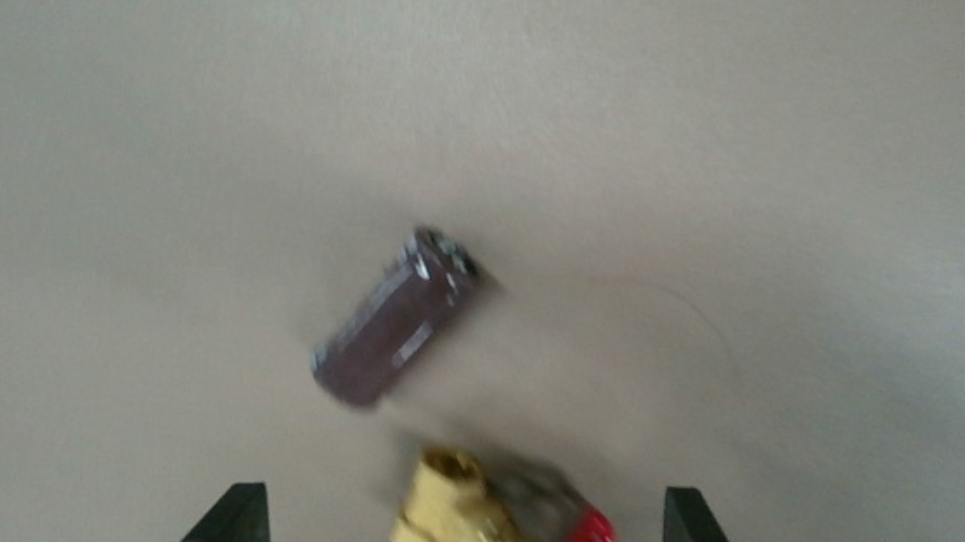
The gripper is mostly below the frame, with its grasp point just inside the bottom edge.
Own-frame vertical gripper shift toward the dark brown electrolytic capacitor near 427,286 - up
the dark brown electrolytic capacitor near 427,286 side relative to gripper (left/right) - left
